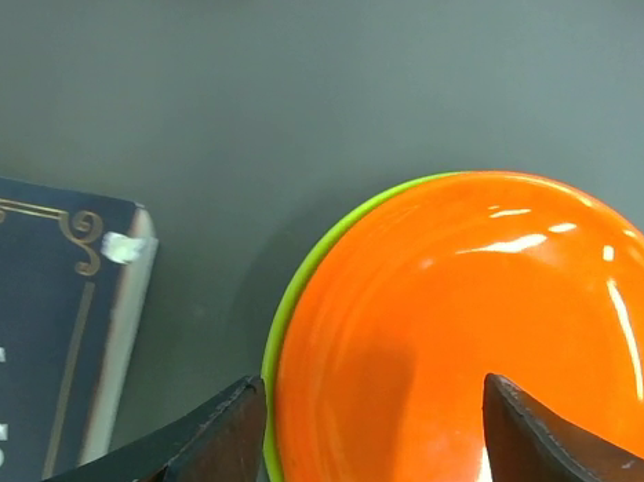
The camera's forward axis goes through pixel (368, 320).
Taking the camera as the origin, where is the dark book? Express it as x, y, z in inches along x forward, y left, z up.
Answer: (5.5, 3.5, 0.5)
